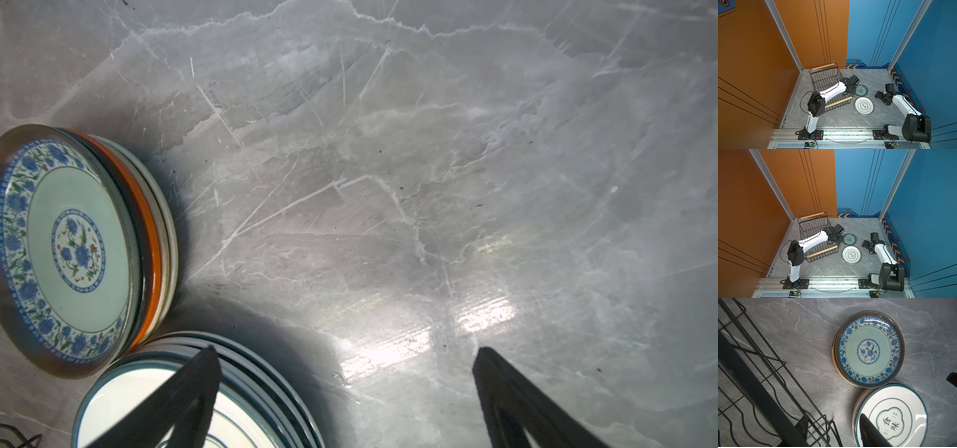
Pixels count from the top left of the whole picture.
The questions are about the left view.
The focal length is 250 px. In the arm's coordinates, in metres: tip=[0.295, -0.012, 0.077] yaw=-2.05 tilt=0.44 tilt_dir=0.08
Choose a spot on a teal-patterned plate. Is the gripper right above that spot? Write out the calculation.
Teal-patterned plate: at (74, 249)
Where the gripper would land: (373, 291)
Gap right in the image ~ -0.199 m
Gap up in the image ~ 0.021 m
Image right, in the arm's axes = (cos(yaw), sin(yaw)) = (cos(-2.05), sin(-2.05)) = (-0.461, -0.887)
Image up, in the arm's axes = (-sin(yaw), cos(yaw)) = (0.887, -0.461)
Move = gap right * image right + gap up * image up = -0.199 * (-0.461, -0.887) + 0.021 * (0.887, -0.461) = (0.110, 0.167) m
Target = tip + move = (0.295, -0.012) + (0.110, 0.167) = (0.405, 0.155) m
Distance to move = sqrt(0.110**2 + 0.167**2) = 0.200 m
Lined up (within 0.02 m)? 0.200 >= 0.02, so no
